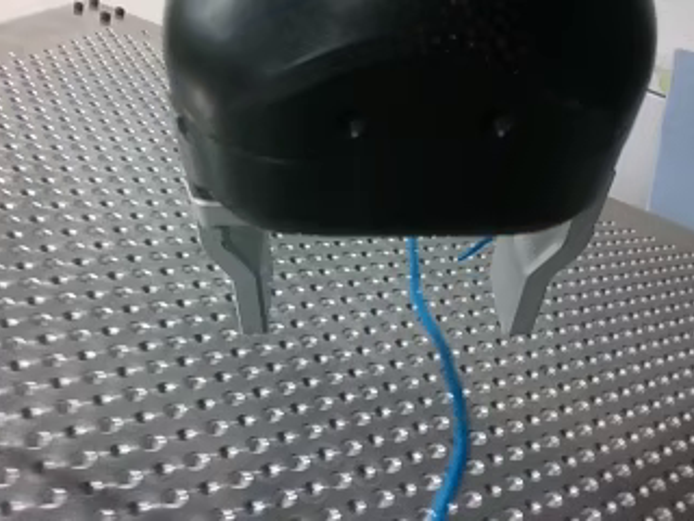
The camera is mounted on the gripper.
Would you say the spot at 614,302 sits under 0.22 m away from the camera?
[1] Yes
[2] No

[2] No

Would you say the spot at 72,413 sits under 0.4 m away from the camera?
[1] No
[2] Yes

[2] Yes

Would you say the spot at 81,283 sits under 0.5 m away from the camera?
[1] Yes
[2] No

[1] Yes

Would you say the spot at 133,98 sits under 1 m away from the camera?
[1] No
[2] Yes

[2] Yes

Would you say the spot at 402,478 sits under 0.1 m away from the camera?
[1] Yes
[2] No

[2] No

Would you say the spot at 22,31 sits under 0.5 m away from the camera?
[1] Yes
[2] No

[2] No

